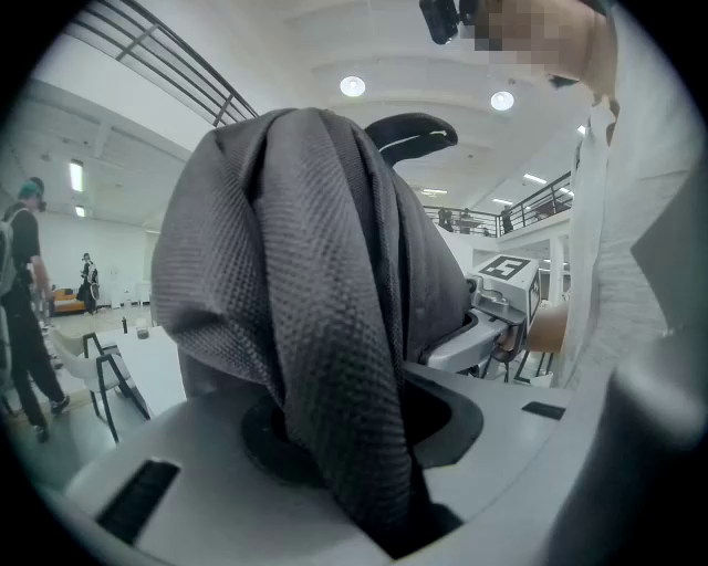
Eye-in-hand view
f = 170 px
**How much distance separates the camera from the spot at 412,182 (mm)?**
Roughly 6704 millimeters.

